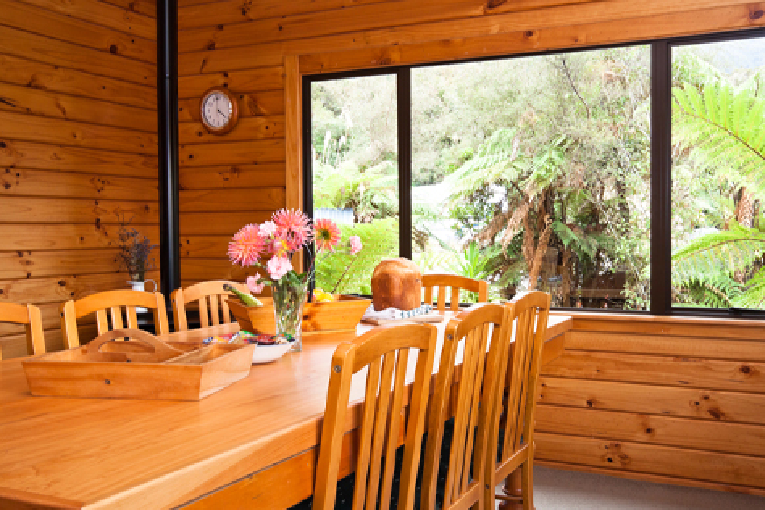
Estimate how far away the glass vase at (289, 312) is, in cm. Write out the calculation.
Edges: (292, 283), (292, 351)
Physical size ≈ 19.5 cm
Size in the image = 351 - 283 = 68 px
Focal length ≈ 690 px
Distance = focal length × physical size / size in the image = 690 × 19.5 / 68 = 197.9 cm
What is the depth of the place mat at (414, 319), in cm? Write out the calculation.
Edges: (361, 321), (443, 316)
Physical size ≈ 30.6 cm
Size in the image = √((443 - 361)² + (321 - 316)²) = 82 px
Distance = focal length × physical size / size in the image = 690 × 30.6 / 82 = 257.5 cm
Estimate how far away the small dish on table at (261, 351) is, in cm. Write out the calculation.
Edges: (203, 341), (287, 352)
Physical size ≈ 22.4 cm
Size in the image = √((287 - 203)² + (352 - 341)²) = 85 px
Distance = focal length × physical size / size in the image = 690 × 22.4 / 85 = 181.8 cm
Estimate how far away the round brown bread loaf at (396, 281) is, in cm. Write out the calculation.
Edges: (399, 257), (399, 309)
Physical size ≈ 19.9 cm
Size in the image = 309 - 257 = 52 px
Distance = focal length × physical size / size in the image = 690 × 19.9 / 52 = 264.1 cm
